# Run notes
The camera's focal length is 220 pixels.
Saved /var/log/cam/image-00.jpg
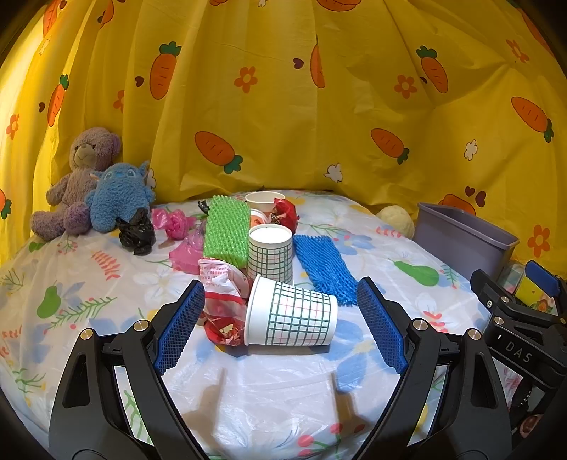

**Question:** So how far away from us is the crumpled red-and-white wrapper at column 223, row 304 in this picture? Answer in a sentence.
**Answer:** Seen from the camera, the crumpled red-and-white wrapper at column 223, row 304 lies at a depth of 17.3 cm.

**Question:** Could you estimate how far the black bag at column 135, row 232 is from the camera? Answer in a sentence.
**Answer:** In this image, the depth of the black bag at column 135, row 232 is roughly 33.7 cm.

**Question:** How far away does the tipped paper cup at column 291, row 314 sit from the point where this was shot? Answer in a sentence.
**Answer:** Seen from the camera, the tipped paper cup at column 291, row 314 lies at a depth of 16.9 cm.

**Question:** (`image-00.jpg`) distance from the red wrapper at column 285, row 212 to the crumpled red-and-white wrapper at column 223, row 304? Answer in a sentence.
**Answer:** A string stretched from the red wrapper at column 285, row 212 to the crumpled red-and-white wrapper at column 223, row 304 would measure 17.1 cm.

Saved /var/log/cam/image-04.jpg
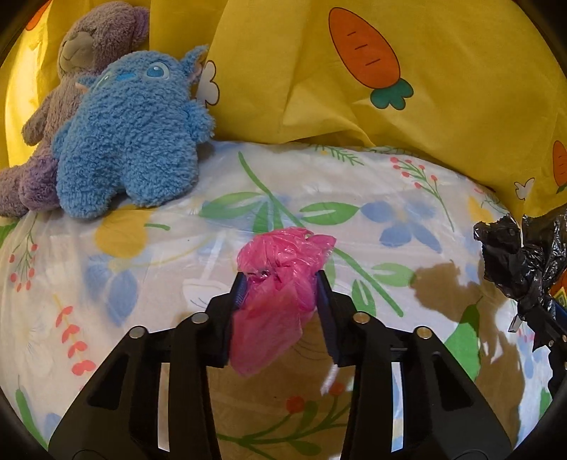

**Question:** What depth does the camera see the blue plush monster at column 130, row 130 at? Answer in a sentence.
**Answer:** The blue plush monster at column 130, row 130 has a depth from the camera of 14.4 cm.

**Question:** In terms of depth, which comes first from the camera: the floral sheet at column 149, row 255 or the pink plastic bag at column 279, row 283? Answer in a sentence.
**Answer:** Checking the floral sheet at column 149, row 255 against the pink plastic bag at column 279, row 283, the one with less depth is the pink plastic bag.

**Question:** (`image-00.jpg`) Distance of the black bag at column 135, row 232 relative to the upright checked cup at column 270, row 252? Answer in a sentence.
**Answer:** The real-world distance between the upright checked cup at column 270, row 252 and the black bag at column 135, row 232 is approximately 27.8 cm.

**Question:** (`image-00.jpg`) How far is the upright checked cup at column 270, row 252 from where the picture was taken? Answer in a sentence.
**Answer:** The photo places the upright checked cup at column 270, row 252 at a depth of 23.6 cm.

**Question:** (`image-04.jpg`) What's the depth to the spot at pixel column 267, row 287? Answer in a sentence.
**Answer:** The range from the camera to the spot at pixel column 267, row 287 is 10.6 cm.

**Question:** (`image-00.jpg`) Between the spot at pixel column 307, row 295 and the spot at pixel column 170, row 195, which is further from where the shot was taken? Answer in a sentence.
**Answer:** Comparing the spot at pixel column 170, row 195 with the spot at pixel column 307, row 295, the object at greater depth is the spot at pixel column 170, row 195.

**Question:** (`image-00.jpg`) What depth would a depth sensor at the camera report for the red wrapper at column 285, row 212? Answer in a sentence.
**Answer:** The estimated depth of the red wrapper at column 285, row 212 from the camera is 31.0 cm.

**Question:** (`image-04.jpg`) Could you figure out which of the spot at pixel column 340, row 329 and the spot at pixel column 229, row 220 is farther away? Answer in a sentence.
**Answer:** Of the spot at pixel column 340, row 329 and the spot at pixel column 229, row 220, the more remote from the camera is the spot at pixel column 229, row 220.

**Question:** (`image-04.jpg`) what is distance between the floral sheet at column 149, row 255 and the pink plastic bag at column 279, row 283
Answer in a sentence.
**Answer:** The 3D distance between the floral sheet at column 149, row 255 and the pink plastic bag at column 279, row 283 comes to 11.1 cm.

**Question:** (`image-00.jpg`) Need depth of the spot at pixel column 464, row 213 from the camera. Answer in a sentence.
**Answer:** As far as I can tell, the spot at pixel column 464, row 213 is 42.3 cm from the camera.

